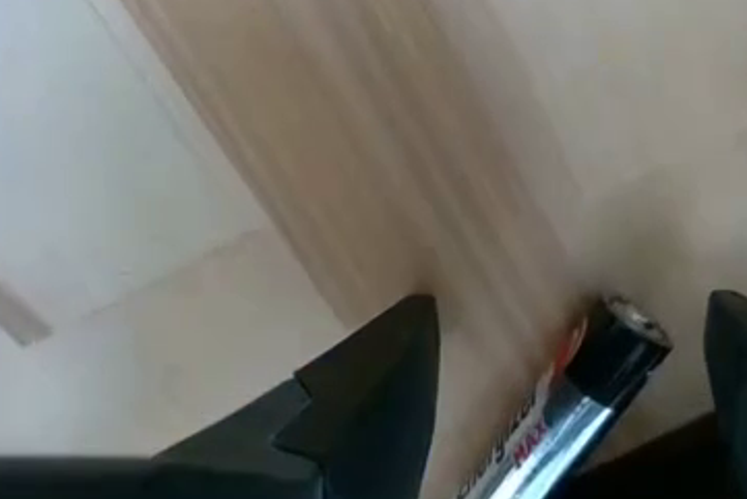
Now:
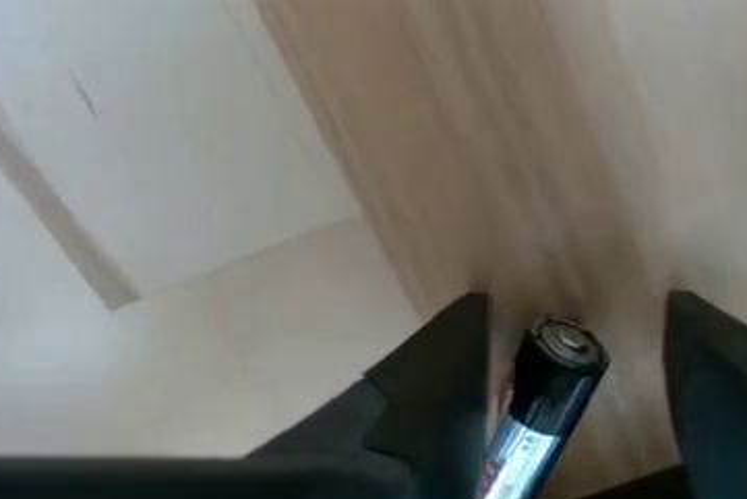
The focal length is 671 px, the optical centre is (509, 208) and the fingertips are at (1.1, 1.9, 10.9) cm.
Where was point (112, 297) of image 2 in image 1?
[23, 332]
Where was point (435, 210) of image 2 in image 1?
[342, 209]
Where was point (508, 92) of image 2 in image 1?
[406, 94]
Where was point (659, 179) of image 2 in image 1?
[565, 157]
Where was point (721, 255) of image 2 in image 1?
[641, 235]
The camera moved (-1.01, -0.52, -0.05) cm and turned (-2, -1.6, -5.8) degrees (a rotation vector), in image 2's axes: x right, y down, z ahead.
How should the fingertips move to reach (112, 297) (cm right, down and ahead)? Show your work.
Match in image 1: (23, 332)
Lens distortion: small
Without the rotation = (23, 332) rotated by (2, 1.6, 5.8) degrees = (45, 258)
Shift in x = 45 − 112 = -67 px
Pixels from centre = 45 − 509 = -464 px
Depth = (focal length × move right − pixels from centre × move ahead) / shift = (671 × (-1.01) − (-464) × (-0.05)) / (-67) = (-677.71 − 23.2) / (-67) = -700.91 / (-67) = 10.5 cm
Right of the camera = (x − centre x) × depth / focal length = (112 − 509) × 10.5 / 671 = -6.2 cm
Down from the camera = (y − centre y) × depth / focal length = (297 − 208) × 10.5 / 671 = 1.4 cm
Offset = (right, down, depth) − fingertips = (-6.2, 1.4, 10.5) − (1.1, 1.9, 10.9) = (-7.3, -0.5, -0.4) cm
Would the fingertips close on that exact spot? no
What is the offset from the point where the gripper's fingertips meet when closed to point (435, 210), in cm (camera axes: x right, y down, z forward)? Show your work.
Match in image 1: (342, 209)
Lens distortion: small
Without the rotation = (342, 209) rotated by (2, 1.6, 5.8) degrees = (364, 170)
Shift in x = 364 − 435 = -71 px
Pixels from centre = 364 − 509 = -145 px
Depth = (focal length × move right − pixels from centre × move ahead) / shift = (671 × (-1.01) − (-145) × (-0.05)) / (-71) = (-677.71 − 7.25) / (-71) = -684.96 / (-71) = 9.6 cm
Right of the camera = (x − centre x) × depth / focal length = (435 − 509) × 9.6 / 671 = -1.1 cm
Down from the camera = (y − centre y) × depth / focal length = (210 − 208) × 9.6 / 671 = 0.0 cm
Offset = (right, down, depth) − fingertips = (-1.1, 0.0, 9.6) − (1.1, 1.9, 10.9) = (-2.2, -1.9, -1.3) cm
Would the fingertips close on that exact spot? no
